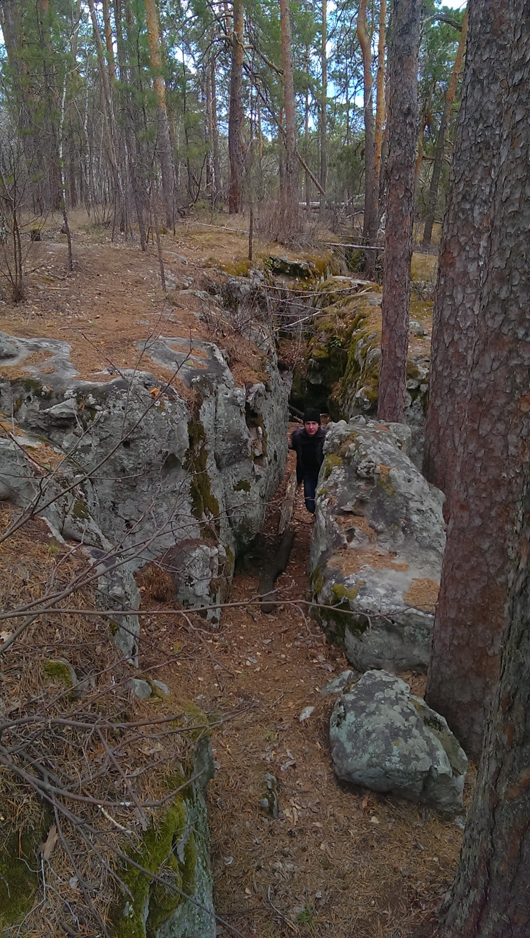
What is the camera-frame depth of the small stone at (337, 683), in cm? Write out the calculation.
Opposite edges: (323, 696), (354, 672)
True size parallel to the image plane ≈ 28.7 cm
Apparent size = √((354 - 323)² + (696 - 672)²) = 39 px
Focal length ≈ 520 px
Distance = focal length · true size / apparent size = 520 · 28.7 / 39 = 382.7 cm
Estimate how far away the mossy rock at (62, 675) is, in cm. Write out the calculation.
Opposite edges: (42, 665), (77, 679)
True size parallel to the image plane ≈ 17.0 cm
Apparent size = √((77 - 42)² + (679 - 665)²) = 38 px
Distance = focal length · true size / apparent size = 520 · 17.0 / 38 = 232.6 cm
